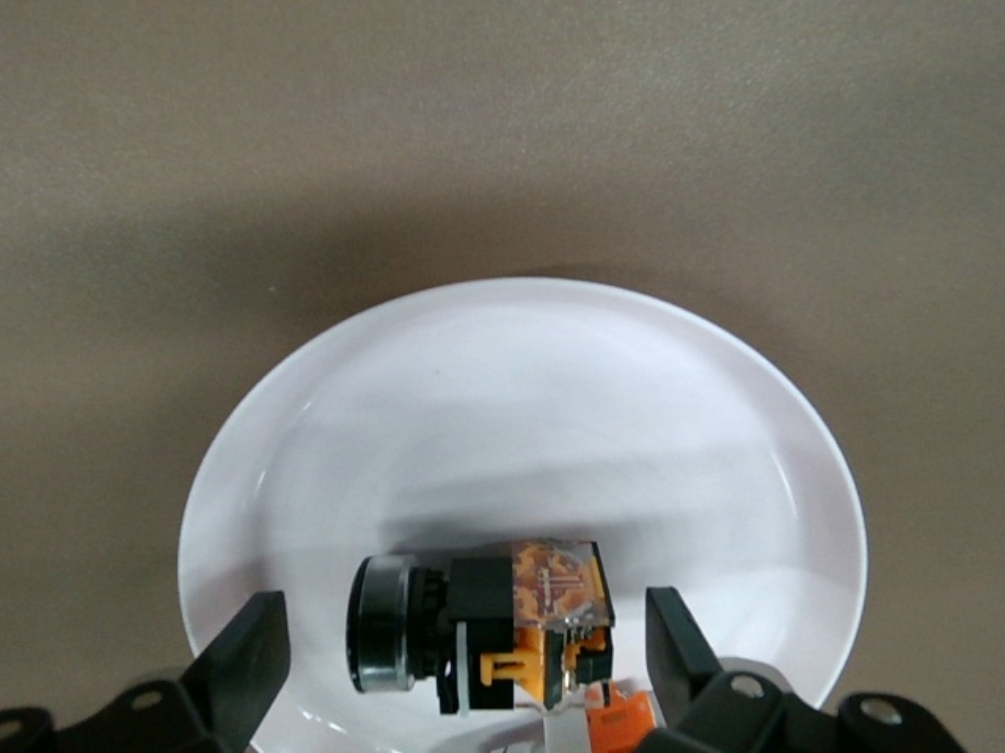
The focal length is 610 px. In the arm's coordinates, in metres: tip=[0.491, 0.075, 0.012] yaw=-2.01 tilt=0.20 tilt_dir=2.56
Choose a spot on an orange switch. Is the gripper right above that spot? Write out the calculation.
Orange switch: pixel (498, 632)
Where the gripper would land: (465, 600)
Offset right in the picture ~ 0.009 m
Offset up in the picture ~ 0.003 m
Picture right, in the arm's axes = (cos(yaw), sin(yaw)) = (cos(-2.01), sin(-2.01)) = (-0.425, -0.905)
Picture up, in the arm's axes = (-sin(yaw), cos(yaw)) = (0.905, -0.425)
Move = offset right * picture right + offset up * picture up = 0.009 * (-0.425, -0.905) + 0.003 * (0.905, -0.425) = (-0.001, -0.009) m
Target = tip + move = (0.491, 0.075) + (-0.001, -0.009) = (0.490, 0.066) m
Distance to move = sqrt((-0.001)**2 + (-0.009)**2) = 0.009 m
Lined up (within 0.02 m)? 0.009 < 0.02, so yes
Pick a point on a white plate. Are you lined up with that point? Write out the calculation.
White plate: pixel (534, 392)
Where the gripper would land: (465, 600)
Offset right in the picture ~ 0.019 m
Offset up in the picture ~ 0.054 m
Picture right, in the arm's axes = (cos(yaw), sin(yaw)) = (cos(-2.01), sin(-2.01)) = (-0.425, -0.905)
Picture up, in the arm's axes = (-sin(yaw), cos(yaw)) = (0.905, -0.425)
Move = offset right * picture right + offset up * picture up = 0.019 * (-0.425, -0.905) + 0.054 * (0.905, -0.425) = (0.041, -0.040) m
Target = tip + move = (0.491, 0.075) + (0.041, -0.040) = (0.532, 0.035) m
Distance to move = sqrt(0.041**2 + (-0.040)**2) = 0.057 m
Lined up (within 0.02 m)? 0.057 >= 0.02, so no
